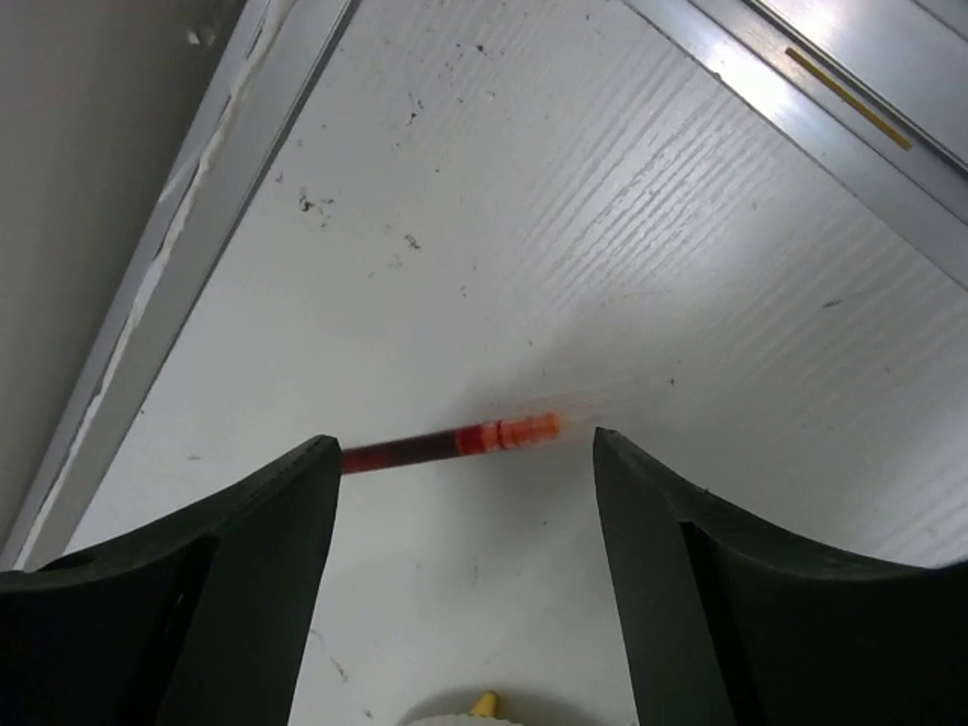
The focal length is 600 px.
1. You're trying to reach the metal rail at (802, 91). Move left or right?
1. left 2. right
2. right
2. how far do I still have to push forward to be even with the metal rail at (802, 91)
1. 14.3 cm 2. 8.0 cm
2. 8.0 cm
